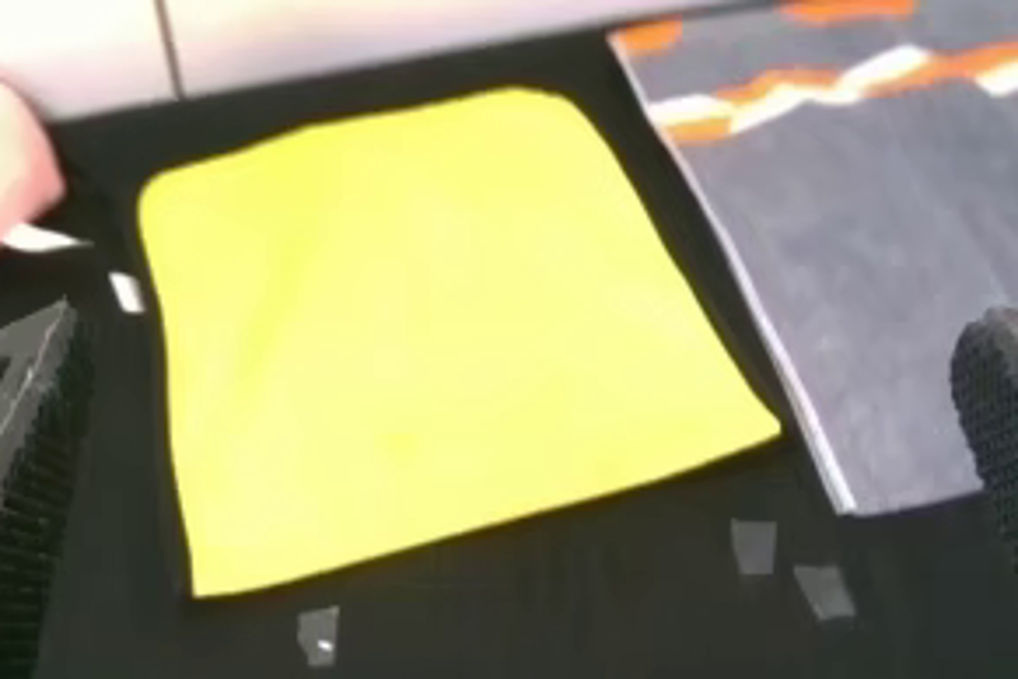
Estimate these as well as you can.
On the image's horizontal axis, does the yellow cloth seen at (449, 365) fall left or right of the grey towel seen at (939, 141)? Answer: left
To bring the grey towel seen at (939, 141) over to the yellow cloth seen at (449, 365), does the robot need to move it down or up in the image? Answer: down
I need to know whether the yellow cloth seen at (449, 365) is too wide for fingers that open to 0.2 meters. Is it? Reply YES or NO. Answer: YES
